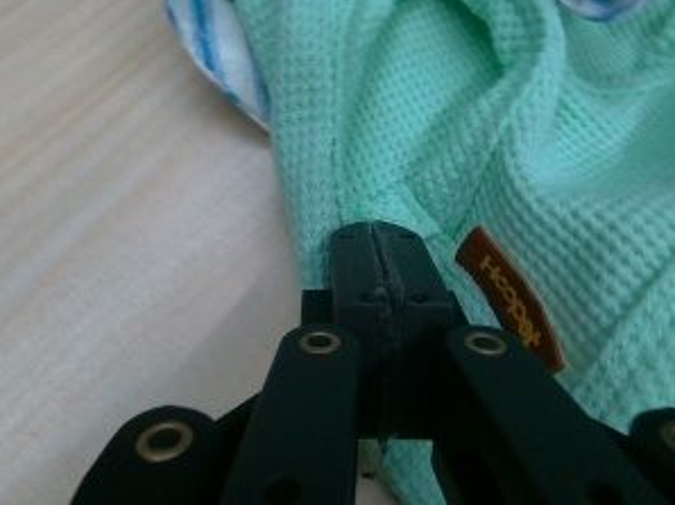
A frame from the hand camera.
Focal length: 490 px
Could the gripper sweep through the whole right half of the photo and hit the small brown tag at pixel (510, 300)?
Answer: yes
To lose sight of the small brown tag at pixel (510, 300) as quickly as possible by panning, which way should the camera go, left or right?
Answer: left
